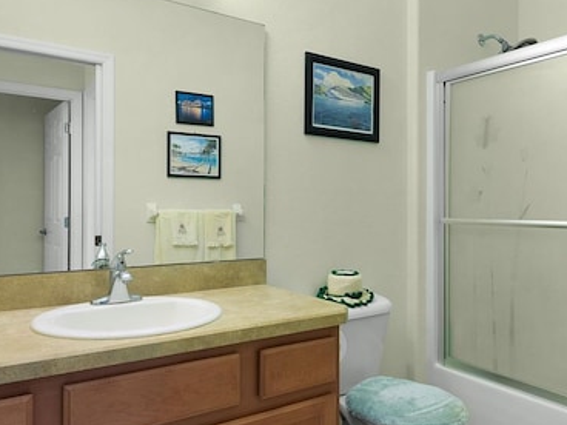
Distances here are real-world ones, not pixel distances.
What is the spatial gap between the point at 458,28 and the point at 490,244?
1.11 meters

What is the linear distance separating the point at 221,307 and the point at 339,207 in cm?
83

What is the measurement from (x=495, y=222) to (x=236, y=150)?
116cm

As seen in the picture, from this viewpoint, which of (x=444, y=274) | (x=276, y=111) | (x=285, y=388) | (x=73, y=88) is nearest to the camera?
(x=285, y=388)

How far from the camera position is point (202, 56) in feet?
5.93

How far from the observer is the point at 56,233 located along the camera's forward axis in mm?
1576

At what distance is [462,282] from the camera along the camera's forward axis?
2.28 metres

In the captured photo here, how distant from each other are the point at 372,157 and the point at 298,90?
18.6 inches

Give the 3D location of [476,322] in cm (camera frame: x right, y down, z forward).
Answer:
(88, 50, 221)

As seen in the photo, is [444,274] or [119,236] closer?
[119,236]

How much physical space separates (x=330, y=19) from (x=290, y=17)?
0.21 m

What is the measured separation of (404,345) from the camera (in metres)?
2.35

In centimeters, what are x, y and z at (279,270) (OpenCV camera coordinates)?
(-1, 23, 200)

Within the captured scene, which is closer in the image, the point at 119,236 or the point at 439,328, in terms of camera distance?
the point at 119,236

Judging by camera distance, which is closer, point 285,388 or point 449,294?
point 285,388

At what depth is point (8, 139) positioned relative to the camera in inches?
59.6

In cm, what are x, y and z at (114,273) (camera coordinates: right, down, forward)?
(-52, 19, 158)

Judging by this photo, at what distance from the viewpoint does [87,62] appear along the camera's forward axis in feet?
5.28

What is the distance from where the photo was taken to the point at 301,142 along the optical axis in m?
2.06

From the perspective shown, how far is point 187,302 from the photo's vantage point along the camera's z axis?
1.57m

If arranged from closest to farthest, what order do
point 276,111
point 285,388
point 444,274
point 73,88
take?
point 285,388 < point 73,88 < point 276,111 < point 444,274

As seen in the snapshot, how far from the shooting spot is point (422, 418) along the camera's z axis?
1.55 meters

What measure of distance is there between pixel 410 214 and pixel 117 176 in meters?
1.34
